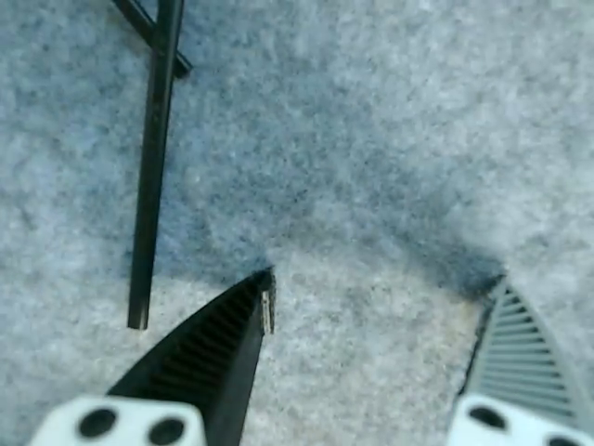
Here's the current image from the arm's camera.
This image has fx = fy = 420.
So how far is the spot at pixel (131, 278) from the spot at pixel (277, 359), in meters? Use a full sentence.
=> Taking depth into account, the spot at pixel (131, 278) and the spot at pixel (277, 359) are 0.057 m apart.
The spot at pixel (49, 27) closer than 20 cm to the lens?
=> yes
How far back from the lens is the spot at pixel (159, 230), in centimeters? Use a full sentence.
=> The camera is separated from the spot at pixel (159, 230) by 14.4 cm.
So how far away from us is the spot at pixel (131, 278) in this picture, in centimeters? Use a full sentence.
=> The z-distance from the camera to the spot at pixel (131, 278) is 14.2 cm.
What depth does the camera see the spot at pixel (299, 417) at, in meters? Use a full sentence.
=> Looking through the camera, the spot at pixel (299, 417) is about 0.142 m away.
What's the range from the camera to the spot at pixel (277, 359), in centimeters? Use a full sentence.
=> The camera sees the spot at pixel (277, 359) at a depth of 14.2 cm.
